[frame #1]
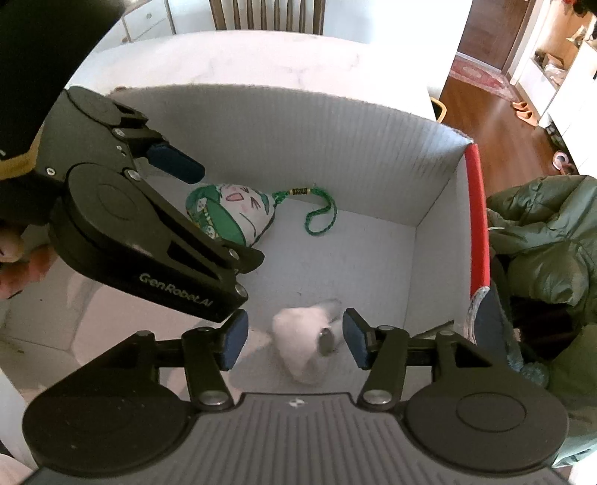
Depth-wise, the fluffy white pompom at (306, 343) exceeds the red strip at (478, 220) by 5.1 centimeters.
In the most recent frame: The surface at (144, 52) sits 41.1 centimeters from the camera.
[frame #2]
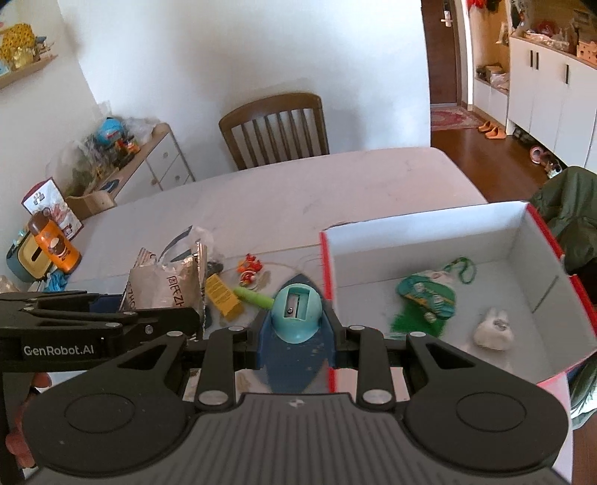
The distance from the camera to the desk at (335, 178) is 56.7 centimeters.
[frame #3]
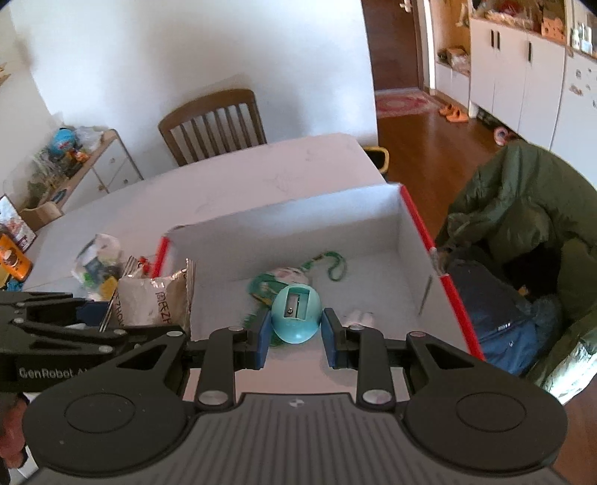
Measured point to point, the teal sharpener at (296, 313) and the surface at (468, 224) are 66.3 centimeters apart.
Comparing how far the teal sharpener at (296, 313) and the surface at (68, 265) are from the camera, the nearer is the teal sharpener at (296, 313).
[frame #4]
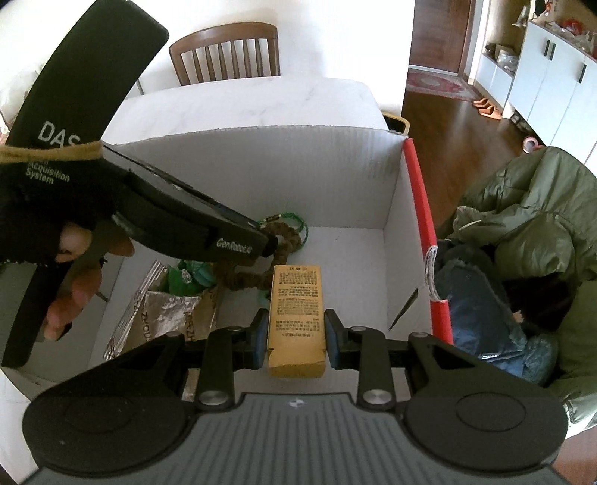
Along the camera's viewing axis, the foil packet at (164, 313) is 18.3 centimeters out.
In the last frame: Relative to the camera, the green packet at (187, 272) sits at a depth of 20.5 centimeters.
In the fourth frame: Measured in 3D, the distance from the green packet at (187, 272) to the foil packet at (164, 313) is 3.8 centimeters.
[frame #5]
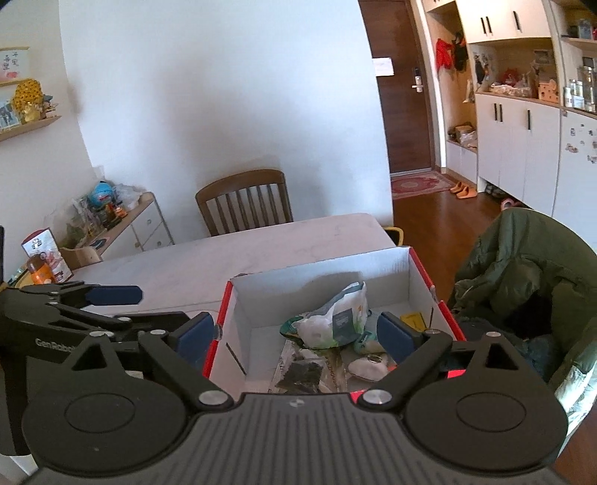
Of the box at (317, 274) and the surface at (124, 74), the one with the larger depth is the surface at (124, 74).
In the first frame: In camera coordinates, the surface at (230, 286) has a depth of 10.5 centimeters.
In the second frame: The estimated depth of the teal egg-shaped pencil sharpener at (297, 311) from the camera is 13.9 centimeters.
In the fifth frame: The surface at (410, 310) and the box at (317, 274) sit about 16.4 centimeters from each other.
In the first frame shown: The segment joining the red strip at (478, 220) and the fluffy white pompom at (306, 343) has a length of 12.0 centimeters.
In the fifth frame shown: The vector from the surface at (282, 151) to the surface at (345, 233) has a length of 82.7 centimeters.
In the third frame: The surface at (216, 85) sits 107.1 centimeters from the camera.
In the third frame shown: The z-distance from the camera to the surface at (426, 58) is 214.5 centimeters.
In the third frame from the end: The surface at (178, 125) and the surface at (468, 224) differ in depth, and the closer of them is the surface at (468, 224).
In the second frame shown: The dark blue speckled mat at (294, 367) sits 31.7 centimeters from the camera.
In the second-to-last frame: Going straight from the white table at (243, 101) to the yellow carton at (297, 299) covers 40.6 centimeters.
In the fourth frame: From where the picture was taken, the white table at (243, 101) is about 42.5 centimeters away.
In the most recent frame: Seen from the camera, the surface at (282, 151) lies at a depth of 133.5 centimeters.
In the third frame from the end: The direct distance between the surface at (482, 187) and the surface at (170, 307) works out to 69.1 centimeters.
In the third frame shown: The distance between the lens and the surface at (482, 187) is 55.9 centimeters.
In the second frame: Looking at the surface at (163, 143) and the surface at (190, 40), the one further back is the surface at (163, 143).
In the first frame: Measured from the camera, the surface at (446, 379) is 5.8 centimeters away.
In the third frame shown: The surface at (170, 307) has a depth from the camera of 16.8 centimeters.
